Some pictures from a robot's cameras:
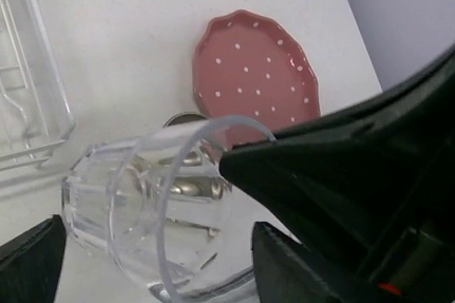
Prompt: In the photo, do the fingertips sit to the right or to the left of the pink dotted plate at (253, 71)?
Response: left

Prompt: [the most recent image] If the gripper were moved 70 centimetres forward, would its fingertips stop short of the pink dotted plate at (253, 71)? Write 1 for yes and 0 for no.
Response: 0

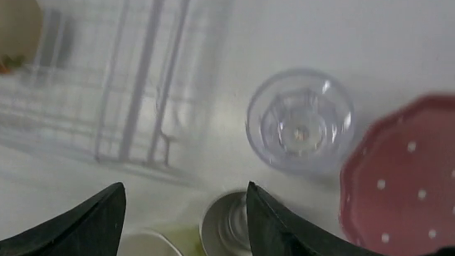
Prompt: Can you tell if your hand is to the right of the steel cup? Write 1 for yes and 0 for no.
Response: 0

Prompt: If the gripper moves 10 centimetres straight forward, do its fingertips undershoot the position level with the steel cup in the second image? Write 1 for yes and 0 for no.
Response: 0

